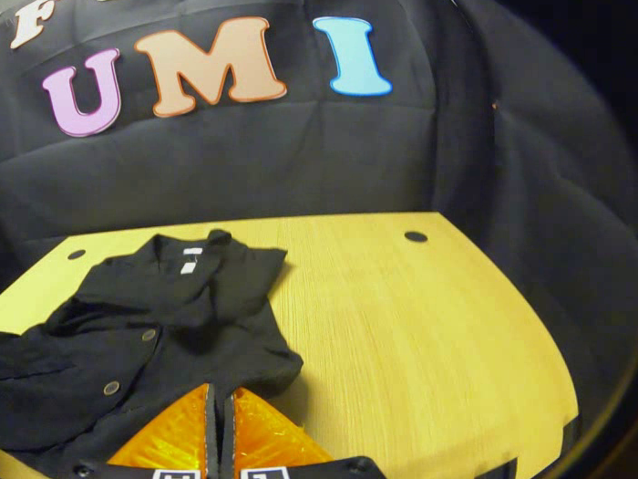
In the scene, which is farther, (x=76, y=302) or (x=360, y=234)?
(x=360, y=234)

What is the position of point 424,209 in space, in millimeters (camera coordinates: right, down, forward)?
(324, -111, 871)

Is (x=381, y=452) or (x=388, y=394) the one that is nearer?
(x=381, y=452)

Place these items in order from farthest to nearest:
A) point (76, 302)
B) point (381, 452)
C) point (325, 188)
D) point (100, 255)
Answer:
point (325, 188) > point (100, 255) > point (76, 302) > point (381, 452)

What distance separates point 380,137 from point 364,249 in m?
0.363

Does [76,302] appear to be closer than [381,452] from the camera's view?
No

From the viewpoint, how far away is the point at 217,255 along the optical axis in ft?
1.861

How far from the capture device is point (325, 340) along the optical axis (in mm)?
385

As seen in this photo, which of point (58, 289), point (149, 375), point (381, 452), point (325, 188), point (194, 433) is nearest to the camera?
point (194, 433)

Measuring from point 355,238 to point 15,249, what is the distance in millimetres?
1239

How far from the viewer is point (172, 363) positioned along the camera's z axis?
30.3 centimetres

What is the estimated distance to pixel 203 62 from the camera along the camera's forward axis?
632 mm

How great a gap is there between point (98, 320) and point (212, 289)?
20.0 cm

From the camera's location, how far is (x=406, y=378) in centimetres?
32.1

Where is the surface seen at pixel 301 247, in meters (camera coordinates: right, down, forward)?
(-0.038, 0.019, 0.651)

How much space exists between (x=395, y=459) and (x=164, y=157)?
872 mm

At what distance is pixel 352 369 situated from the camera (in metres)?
0.335

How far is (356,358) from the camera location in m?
0.355

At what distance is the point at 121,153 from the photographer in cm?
69.6

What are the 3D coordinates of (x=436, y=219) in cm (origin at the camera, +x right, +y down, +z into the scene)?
(35.8, -7.9, 85.8)

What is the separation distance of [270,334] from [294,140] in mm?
576

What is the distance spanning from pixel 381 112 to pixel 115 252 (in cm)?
81.3

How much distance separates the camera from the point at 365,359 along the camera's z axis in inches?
13.96
